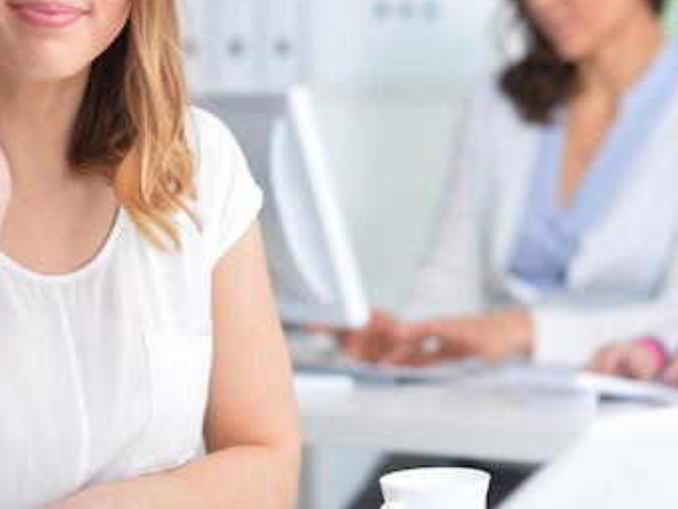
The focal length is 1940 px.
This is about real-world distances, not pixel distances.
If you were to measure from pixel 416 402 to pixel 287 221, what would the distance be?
28 cm

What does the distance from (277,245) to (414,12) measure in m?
1.55

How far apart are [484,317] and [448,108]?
1.20 metres

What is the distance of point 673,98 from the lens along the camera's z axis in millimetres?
3182

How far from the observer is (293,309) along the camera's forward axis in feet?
8.52

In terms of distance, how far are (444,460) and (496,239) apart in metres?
0.52

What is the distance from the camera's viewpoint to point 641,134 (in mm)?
3162

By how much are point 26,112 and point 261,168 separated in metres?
0.72

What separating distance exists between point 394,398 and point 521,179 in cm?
81

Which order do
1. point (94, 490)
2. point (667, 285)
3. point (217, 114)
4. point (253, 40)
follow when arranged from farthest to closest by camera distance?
1. point (253, 40)
2. point (667, 285)
3. point (217, 114)
4. point (94, 490)

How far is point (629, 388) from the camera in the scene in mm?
2401

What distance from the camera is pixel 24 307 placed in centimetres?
164

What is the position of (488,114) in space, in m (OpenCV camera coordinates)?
(0.25, -0.24, 3.29)

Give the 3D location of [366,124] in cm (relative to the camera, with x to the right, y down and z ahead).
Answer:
(6, -26, 391)

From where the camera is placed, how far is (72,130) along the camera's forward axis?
1.74 metres

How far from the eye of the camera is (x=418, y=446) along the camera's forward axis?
7.46ft

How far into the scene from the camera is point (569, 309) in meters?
3.00

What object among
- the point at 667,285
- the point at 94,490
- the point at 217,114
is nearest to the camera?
the point at 94,490

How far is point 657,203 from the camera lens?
122 inches

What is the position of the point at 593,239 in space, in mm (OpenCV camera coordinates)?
(409, -24, 3116)

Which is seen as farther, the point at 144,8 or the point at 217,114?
the point at 217,114

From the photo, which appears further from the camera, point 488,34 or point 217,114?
point 488,34

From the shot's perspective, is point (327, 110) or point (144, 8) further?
point (327, 110)
